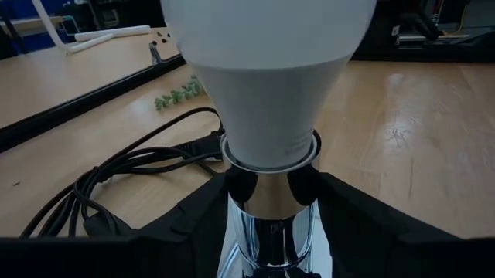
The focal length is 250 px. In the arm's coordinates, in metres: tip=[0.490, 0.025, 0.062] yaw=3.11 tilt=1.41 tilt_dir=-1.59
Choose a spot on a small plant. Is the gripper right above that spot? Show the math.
Small plant: at (193, 89)
Where the gripper would land: (275, 272)
Gap right in the picture ≈ -0.097 m
Gap up in the picture ≈ 0.275 m
Picture right, in the arm's axes = (cos(yaw), sin(yaw)) = (cos(3.11), sin(3.11)) = (-1.000, 0.032)
Picture up, in the arm's axes = (-sin(yaw), cos(yaw)) = (-0.032, -1.000)
Move = gap right * picture right + gap up * picture up = -0.097 * (-1.000, 0.032) + 0.275 * (-0.032, -1.000) = (0.088, -0.278) m
Goal = tip + move = (0.490, 0.025) + (0.088, -0.278) = (0.578, -0.253) m
Length of the move = sqrt(0.088^2 + (-0.278)^2) = 0.292 m
Lined up (within 0.02 m)? 0.292 >= 0.02, so no
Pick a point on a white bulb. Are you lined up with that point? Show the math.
White bulb: at (267, 49)
Where the gripper would land: (275, 272)
Gap right in the picture ≈ -0.002 m
Gap up in the picture ≈ -0.027 m (measured parallel to the ground, though from here the point appears above the landing spot)
Picture right, in the arm's axes = (cos(yaw), sin(yaw)) = (cos(3.11), sin(3.11)) = (-1.000, 0.032)
Picture up, in the arm's axes = (-sin(yaw), cos(yaw)) = (-0.032, -1.000)
Move = gap right * picture right + gap up * picture up = -0.002 * (-1.000, 0.032) + (-0.027) * (-0.032, -1.000) = (0.003, 0.027) m
Goal = tip + move = (0.490, 0.025) + (0.003, 0.027) = (0.493, 0.052) m
Length of the move = sqrt(0.003^2 + 0.027^2) = 0.027 m
Lined up (within 0.02 m)? 0.027 >= 0.02, so no
